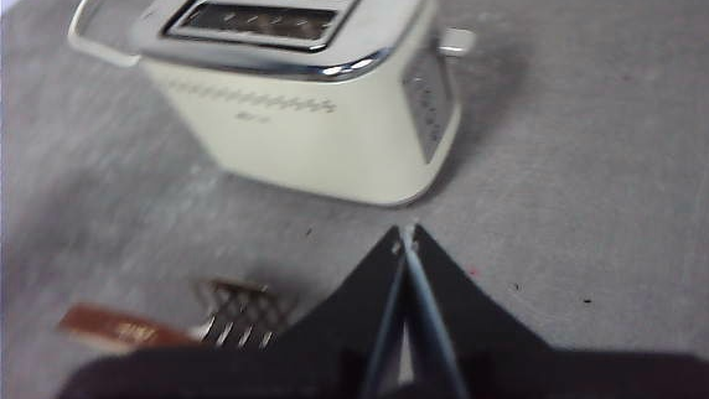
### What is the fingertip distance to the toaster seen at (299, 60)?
Estimated at 28.5 cm.

